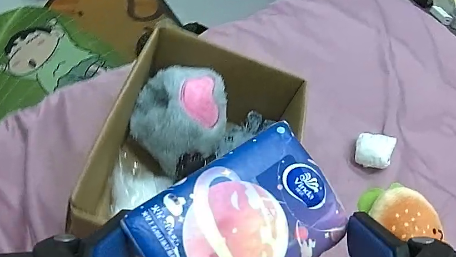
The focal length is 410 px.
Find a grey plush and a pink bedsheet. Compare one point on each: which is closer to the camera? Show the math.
Grey plush: pixel (180, 143), depth: about 34.5 cm
Pink bedsheet: pixel (380, 68), depth: about 58.6 cm
Comparison: 34.5 < 58.6
Answer: grey plush
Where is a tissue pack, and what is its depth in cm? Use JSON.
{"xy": [223, 239], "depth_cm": 12.3}
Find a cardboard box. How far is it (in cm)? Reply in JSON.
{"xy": [254, 86], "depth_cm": 40.2}
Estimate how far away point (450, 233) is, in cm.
43.1
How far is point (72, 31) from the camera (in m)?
1.078
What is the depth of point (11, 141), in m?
0.347
